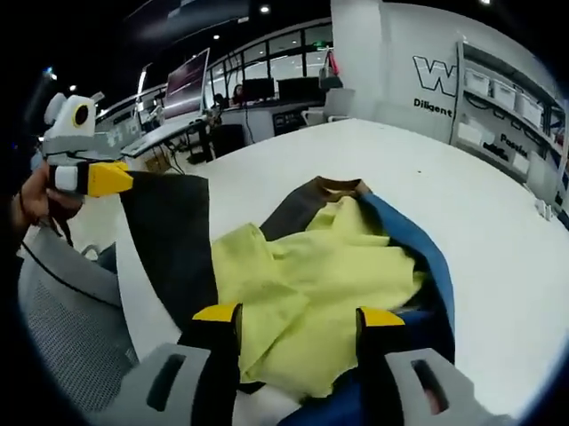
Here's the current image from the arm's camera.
For this image, determine the depth of point column 290, row 179.
a: 860 millimetres b: 547 millimetres c: 348 millimetres
-> c
Guess how far point column 334, row 255 is from the lens.
a: 44 millimetres b: 23 millimetres c: 158 millimetres d: 83 millimetres
-> c
How far into the scene is point column 425, row 256, counting from the camera?
a: 140 millimetres b: 66 millimetres
-> a
How far from the camera would you say point column 376, row 135 is?
a: 624 millimetres b: 374 millimetres c: 1041 millimetres
-> a
What's the spatial distance between point column 279, row 281 and point column 190, row 104?
a: 310 millimetres b: 155 millimetres c: 619 millimetres d: 77 millimetres
-> c
Give the 3D distance separating point column 334, row 255 and point column 376, row 135.
a: 320 millimetres b: 1337 millimetres c: 156 millimetres d: 654 millimetres
-> d
Checking: how far is point column 245, row 138 from my camera right now?
a: 5044 millimetres b: 2228 millimetres c: 3352 millimetres
-> b
